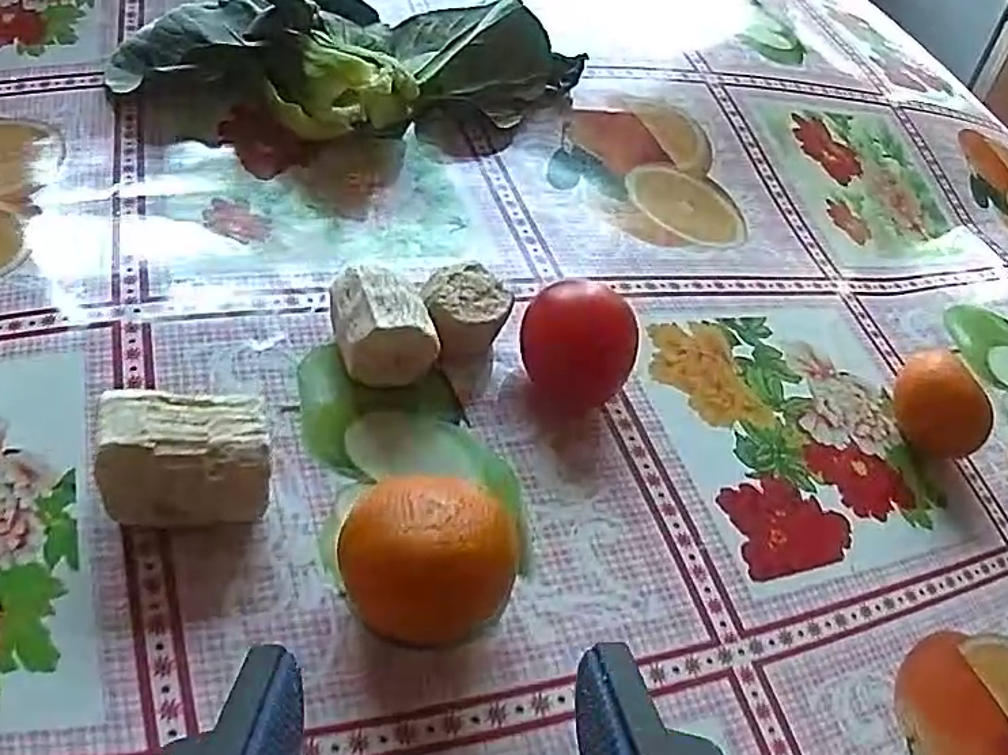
Sliding the leafy greens over to the tomato near (576, 345) would move it in the image in this vertical direction: down.
With respect to the tomato near (576, 345), the pale blocks is positioned to the left in the frame.
Looking at the image, the large orange near (428, 558) is positioned relative to the leafy greens in this vertical direction: down.
If the robot picked up the leafy greens, it would carry it to the pale blocks by moving it to the left in the frame.
